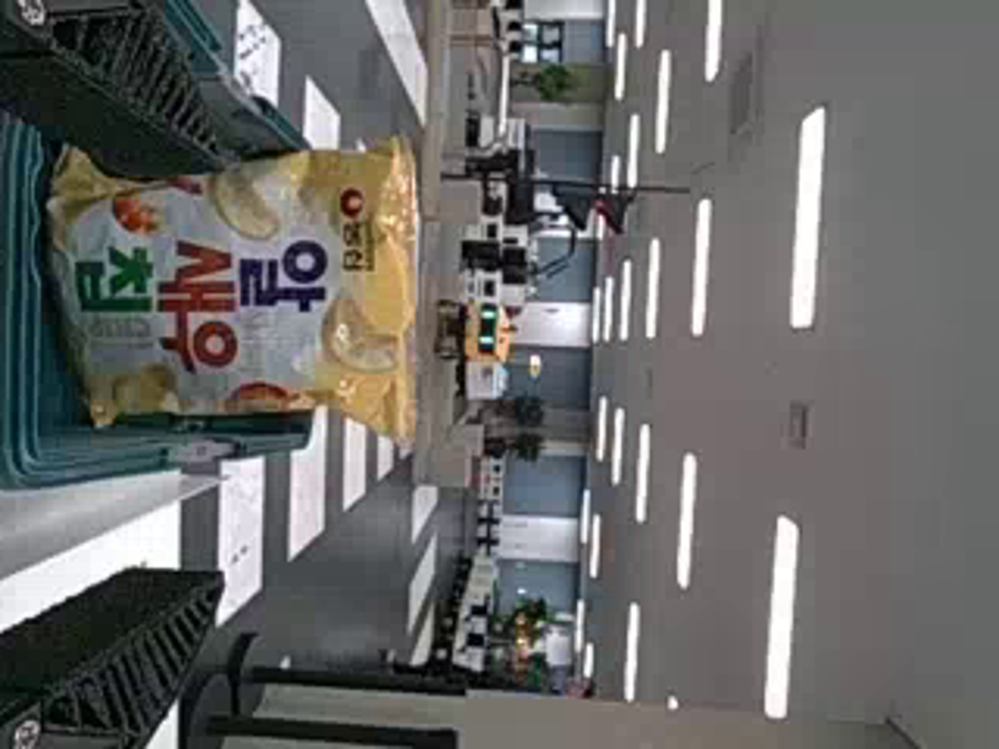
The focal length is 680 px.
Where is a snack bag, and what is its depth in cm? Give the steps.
Pixel: (232, 273)
Opposite edges: (60, 291), (413, 291)
Size in pixels = 413 - 60 = 353 px
Real size ≈ 21.5 cm
Distance from the camera = focal length · real size / size in pixels = 680 · 21.5 / 353 = 41.4 cm
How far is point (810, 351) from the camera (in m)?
3.898
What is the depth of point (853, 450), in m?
3.338
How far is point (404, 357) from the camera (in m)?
0.433
